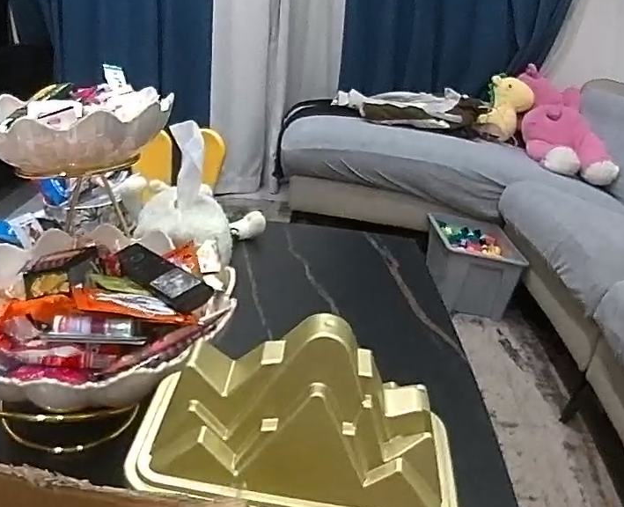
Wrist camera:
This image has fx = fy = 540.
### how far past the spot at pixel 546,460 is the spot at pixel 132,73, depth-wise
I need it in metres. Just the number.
1.19

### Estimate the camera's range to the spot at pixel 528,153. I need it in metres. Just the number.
2.13

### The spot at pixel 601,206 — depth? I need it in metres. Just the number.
1.63

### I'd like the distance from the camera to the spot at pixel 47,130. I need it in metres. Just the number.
0.41

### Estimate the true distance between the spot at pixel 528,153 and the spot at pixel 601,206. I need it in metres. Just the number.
0.56

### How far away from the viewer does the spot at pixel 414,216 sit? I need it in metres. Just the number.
1.83

